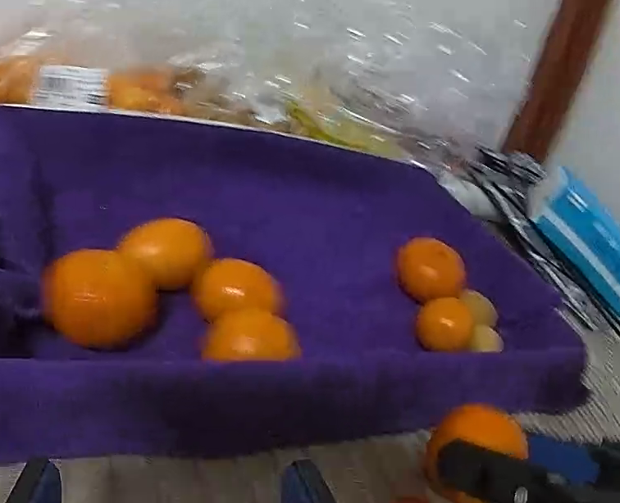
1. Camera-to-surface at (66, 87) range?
Approx. 32.7 centimetres
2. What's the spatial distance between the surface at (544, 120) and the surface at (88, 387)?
Approx. 77.0 centimetres
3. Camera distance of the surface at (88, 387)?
Approx. 13.3 centimetres
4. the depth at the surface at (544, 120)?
Approx. 71.4 centimetres
